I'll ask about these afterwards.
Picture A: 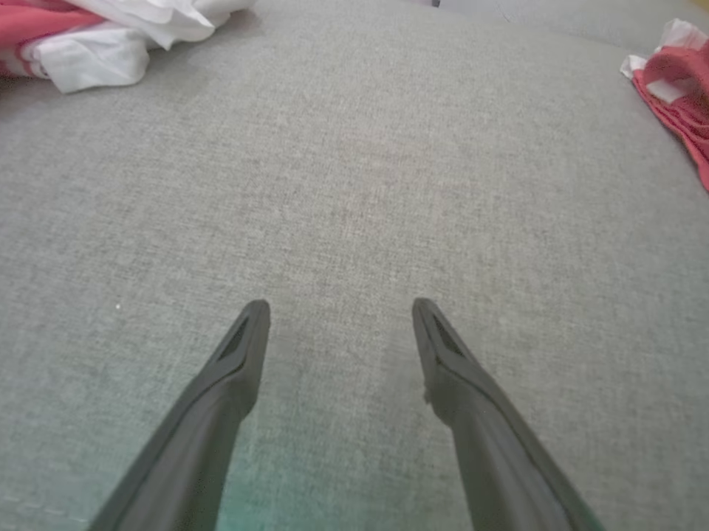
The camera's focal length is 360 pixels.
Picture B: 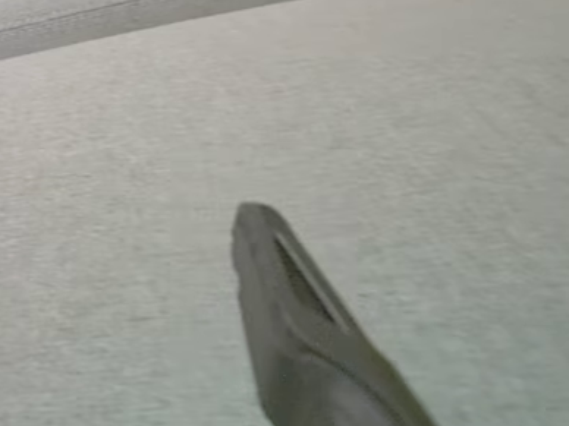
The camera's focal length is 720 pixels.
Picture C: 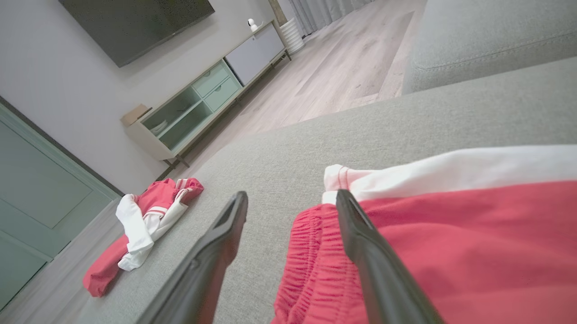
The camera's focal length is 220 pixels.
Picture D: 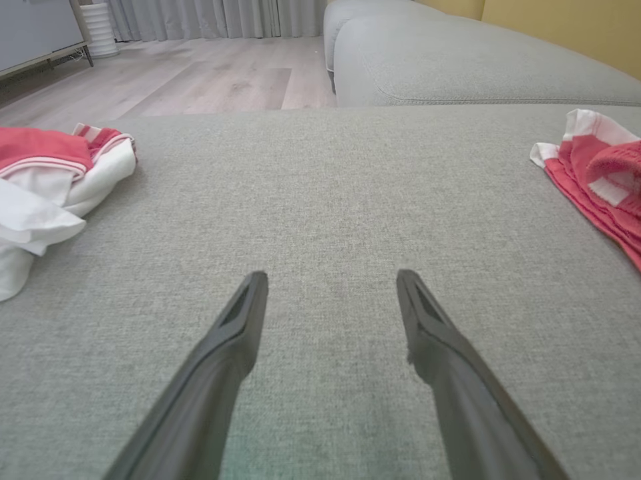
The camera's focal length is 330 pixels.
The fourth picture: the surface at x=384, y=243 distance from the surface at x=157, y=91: 2.056 meters.
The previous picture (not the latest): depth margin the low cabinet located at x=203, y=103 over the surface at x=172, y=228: 1.656 meters.
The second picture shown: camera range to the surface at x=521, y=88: 0.281 meters.
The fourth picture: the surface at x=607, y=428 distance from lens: 0.104 meters.
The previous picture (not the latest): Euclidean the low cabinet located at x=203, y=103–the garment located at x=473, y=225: 2.194 meters.
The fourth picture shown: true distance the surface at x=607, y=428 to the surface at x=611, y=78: 0.725 meters.
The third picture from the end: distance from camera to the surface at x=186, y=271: 0.209 meters.
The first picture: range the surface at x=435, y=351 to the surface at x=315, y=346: 0.039 meters.
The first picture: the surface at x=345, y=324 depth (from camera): 0.111 meters.
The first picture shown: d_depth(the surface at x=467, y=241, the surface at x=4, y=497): 0.056 meters.
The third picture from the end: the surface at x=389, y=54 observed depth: 0.312 meters.
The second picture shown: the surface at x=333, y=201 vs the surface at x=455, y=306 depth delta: 0.033 meters.
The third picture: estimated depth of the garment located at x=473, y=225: 0.099 meters.
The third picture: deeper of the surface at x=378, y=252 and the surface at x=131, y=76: The surface at x=131, y=76.
